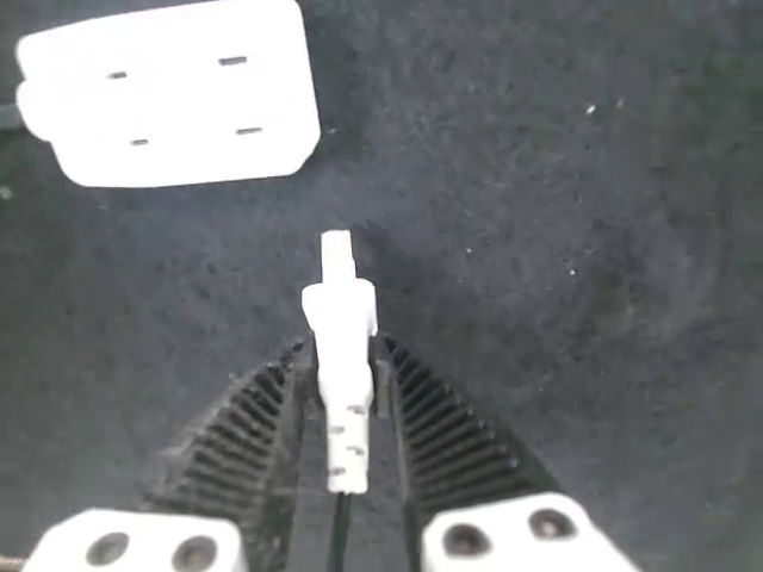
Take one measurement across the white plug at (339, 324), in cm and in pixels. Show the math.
Physical span ≈ 5.7 cm
Edge pixels: (333, 230), (352, 493)
Span in pixels = sqrt((352 - 333)^2 + (493 - 230)^2) = 264 px
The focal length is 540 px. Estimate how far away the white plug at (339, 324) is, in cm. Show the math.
Depth = focal length * physical span / span in pixels = 540 * 5.7 / 264 = 11.7 cm
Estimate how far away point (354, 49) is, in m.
0.107
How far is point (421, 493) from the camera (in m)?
0.083
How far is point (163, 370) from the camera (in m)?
0.150
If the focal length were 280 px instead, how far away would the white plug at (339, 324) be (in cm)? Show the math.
Depth = focal length * physical span / span in pixels = 280 * 5.7 / 264 = 6.0 cm
